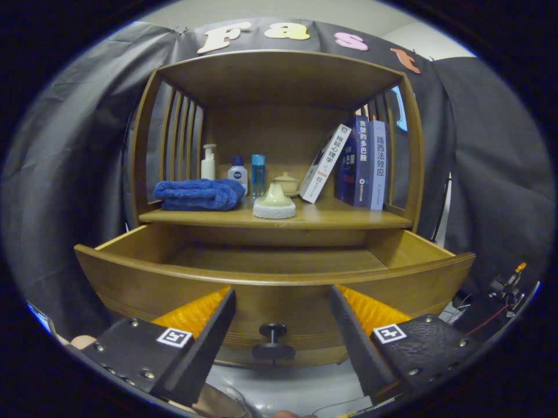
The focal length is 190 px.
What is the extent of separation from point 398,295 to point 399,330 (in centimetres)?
10.7

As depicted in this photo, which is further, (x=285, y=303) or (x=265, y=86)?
(x=265, y=86)

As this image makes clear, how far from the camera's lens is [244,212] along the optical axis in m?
0.360

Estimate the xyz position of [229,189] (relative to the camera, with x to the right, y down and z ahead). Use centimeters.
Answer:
(-9.5, -4.3, 35.6)

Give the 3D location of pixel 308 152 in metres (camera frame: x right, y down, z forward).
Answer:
(0.098, -0.219, 0.615)

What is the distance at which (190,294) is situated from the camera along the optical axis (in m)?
0.138

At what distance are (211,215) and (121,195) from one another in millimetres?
624

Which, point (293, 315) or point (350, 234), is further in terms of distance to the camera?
point (350, 234)

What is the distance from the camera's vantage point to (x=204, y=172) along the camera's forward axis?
1.785 feet

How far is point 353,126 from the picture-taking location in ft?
1.367

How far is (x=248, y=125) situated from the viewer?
59.4 centimetres

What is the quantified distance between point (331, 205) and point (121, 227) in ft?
2.728

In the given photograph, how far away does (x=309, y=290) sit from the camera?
0.136m

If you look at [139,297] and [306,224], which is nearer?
[139,297]

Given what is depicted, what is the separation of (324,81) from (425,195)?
74.0 cm

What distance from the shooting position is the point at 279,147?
0.611 m

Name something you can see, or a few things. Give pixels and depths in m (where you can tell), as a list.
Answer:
- wooden cabinet (278, 145): 0.610 m
- drawer (278, 278)
- countertop (336, 217): 0.333 m
- slim blue bottle (258, 173): 0.539 m
- folded blue towel (200, 194): 0.340 m
- small cream lidded pot (287, 182): 0.521 m

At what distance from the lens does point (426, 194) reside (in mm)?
709
